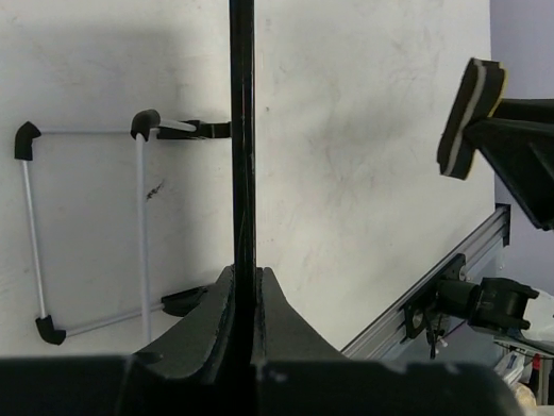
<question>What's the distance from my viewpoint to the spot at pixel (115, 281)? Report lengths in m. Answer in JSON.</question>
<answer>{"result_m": 0.329}</answer>
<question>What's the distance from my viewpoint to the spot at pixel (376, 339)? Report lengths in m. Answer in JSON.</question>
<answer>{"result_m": 0.607}</answer>
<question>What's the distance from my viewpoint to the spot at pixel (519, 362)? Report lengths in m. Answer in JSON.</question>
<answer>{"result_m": 1.005}</answer>
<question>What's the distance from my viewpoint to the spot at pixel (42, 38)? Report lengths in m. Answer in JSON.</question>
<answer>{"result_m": 0.280}</answer>
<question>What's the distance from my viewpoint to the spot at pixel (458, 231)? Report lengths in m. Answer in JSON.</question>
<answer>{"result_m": 0.757}</answer>
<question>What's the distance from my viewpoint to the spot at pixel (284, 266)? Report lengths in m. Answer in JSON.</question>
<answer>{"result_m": 0.459}</answer>
